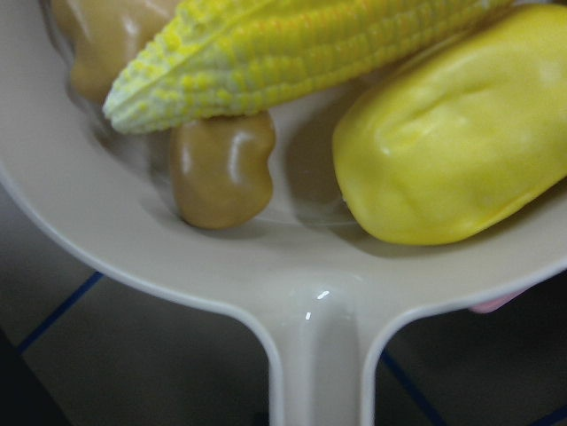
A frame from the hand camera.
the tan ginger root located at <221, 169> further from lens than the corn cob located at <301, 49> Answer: yes
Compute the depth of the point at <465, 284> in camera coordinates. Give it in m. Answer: Close to 0.124 m.
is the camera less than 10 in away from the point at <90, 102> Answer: yes
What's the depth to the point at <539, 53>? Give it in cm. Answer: The camera is 12.4 cm from the point at <539, 53>.
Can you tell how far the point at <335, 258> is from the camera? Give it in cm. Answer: Roughly 14.8 cm from the viewpoint.
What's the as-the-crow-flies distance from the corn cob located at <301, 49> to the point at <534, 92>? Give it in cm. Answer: I get 7.3 cm.
